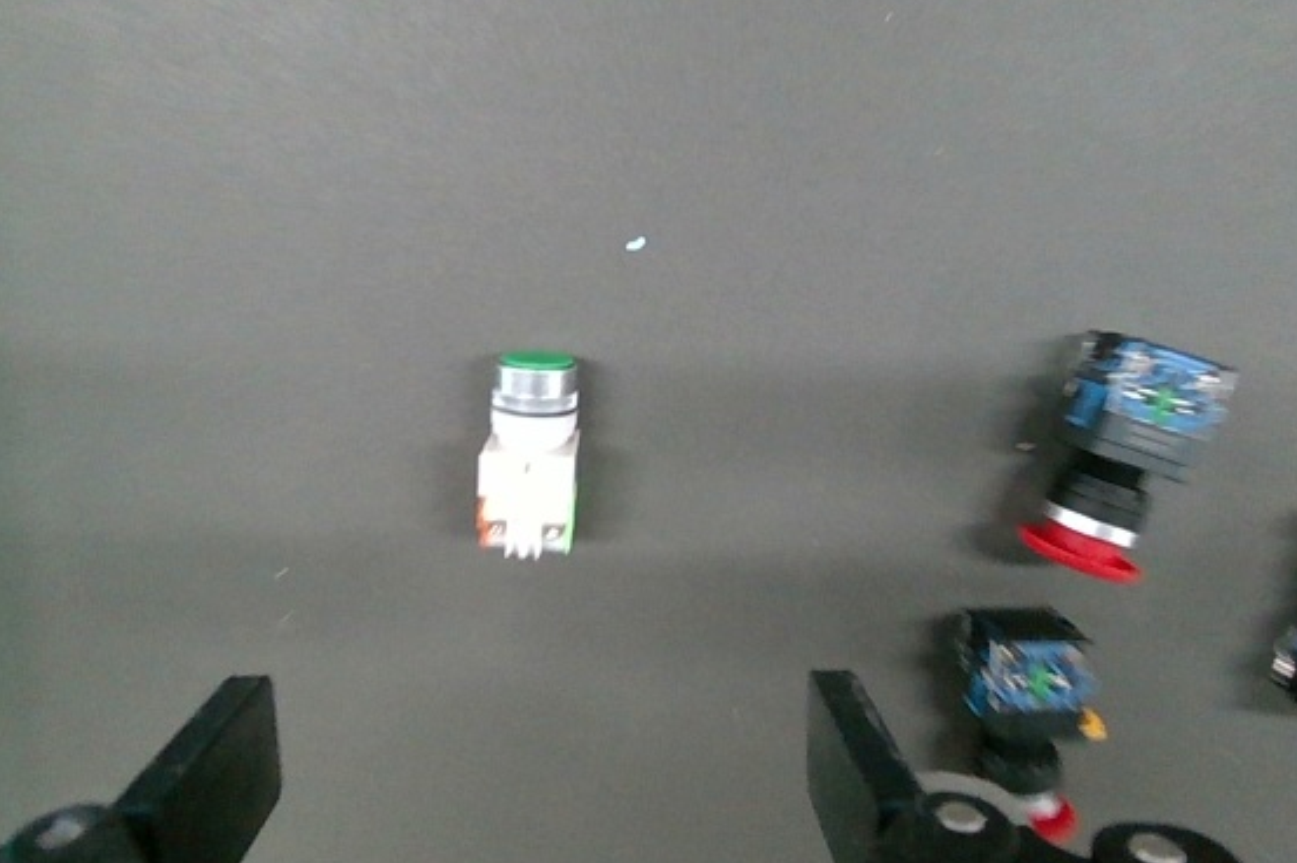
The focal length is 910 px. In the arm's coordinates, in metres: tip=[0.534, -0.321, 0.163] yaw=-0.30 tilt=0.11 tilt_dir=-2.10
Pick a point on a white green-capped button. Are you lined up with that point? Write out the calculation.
White green-capped button: at (531, 456)
Spot straight below the gripper: (580, 505)
Offset right in the picture: about -0.015 m
Offset up in the picture: about 0.017 m
Picture right, in the arm's axes = (cos(yaw), sin(yaw)) = (cos(-0.30), sin(-0.30)) = (0.955, -0.296)
Picture up, in the arm's axes = (-sin(yaw), cos(yaw)) = (0.296, 0.955)
Move = offset right * picture right + offset up * picture up = -0.015 * (0.955, -0.296) + 0.017 * (0.296, 0.955) = (-0.009, 0.021) m
Goal = tip + move = (0.534, -0.321) + (-0.009, 0.021) = (0.525, -0.300) m
Length of the move = sqrt((-0.009)^2 + 0.021^2) = 0.023 m
Lined up (within 0.02 m)? 0.023 >= 0.02, so no
